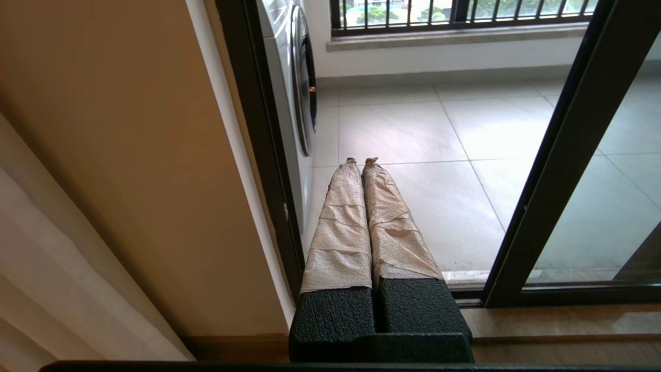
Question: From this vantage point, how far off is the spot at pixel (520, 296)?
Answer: 96.5 cm

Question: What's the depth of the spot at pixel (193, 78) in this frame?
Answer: 42.4 cm

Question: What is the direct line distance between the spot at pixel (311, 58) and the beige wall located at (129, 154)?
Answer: 91.5 cm

